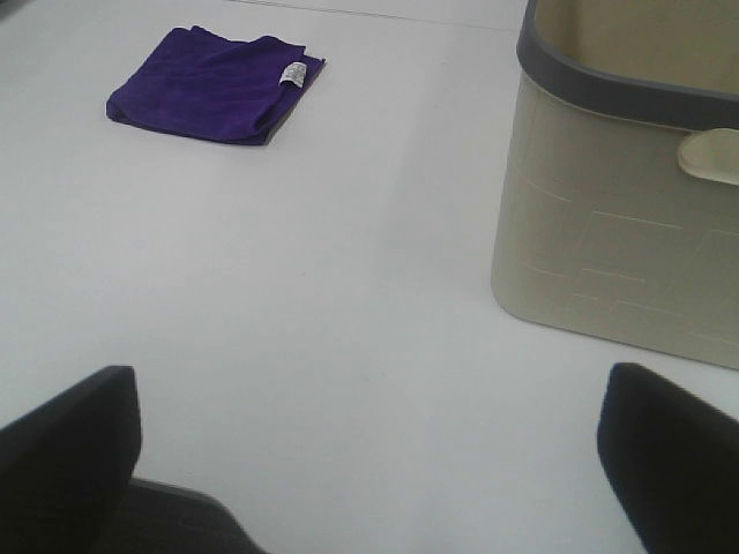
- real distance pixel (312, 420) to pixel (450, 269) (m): 0.16
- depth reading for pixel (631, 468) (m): 0.11
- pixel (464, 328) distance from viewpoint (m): 0.42
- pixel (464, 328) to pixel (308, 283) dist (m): 0.12
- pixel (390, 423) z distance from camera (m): 0.37
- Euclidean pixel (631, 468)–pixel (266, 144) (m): 0.49
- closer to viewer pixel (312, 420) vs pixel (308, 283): pixel (312, 420)
